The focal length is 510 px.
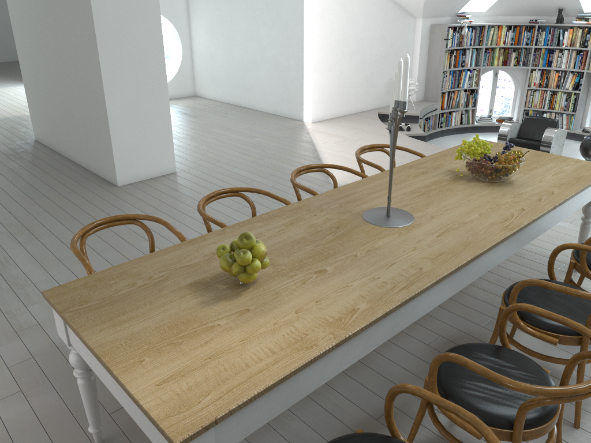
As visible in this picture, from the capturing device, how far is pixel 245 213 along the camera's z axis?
475 centimetres

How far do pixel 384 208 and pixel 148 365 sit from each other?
1555 mm

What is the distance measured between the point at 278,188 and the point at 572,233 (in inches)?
108

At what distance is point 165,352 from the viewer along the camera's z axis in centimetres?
166

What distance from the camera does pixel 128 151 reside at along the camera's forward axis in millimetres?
5406

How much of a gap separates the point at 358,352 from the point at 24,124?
7860 millimetres

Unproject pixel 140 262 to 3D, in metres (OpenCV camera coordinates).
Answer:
(-0.67, 0.25, 2.23)

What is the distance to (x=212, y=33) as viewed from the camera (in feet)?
30.7

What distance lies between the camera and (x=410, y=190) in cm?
303

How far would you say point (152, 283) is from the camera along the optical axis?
2064 mm

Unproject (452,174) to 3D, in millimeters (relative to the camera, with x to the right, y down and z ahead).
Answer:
(1008, -204, 3290)

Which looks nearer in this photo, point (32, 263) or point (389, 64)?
point (32, 263)

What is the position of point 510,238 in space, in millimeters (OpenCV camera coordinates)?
(1088, 164, 2590)

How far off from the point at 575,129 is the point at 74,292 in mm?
9946

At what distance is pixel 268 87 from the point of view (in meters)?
8.63

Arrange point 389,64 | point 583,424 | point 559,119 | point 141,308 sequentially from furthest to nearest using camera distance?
point 559,119 > point 389,64 > point 583,424 > point 141,308

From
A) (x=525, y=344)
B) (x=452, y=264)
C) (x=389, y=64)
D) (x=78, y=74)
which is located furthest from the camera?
(x=389, y=64)

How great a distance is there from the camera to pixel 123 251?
13.3 ft

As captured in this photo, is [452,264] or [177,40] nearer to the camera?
[452,264]

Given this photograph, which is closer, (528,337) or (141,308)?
(141,308)

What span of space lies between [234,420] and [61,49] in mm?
5270

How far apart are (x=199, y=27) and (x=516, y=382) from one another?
30.3ft

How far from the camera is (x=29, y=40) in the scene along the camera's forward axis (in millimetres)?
6285
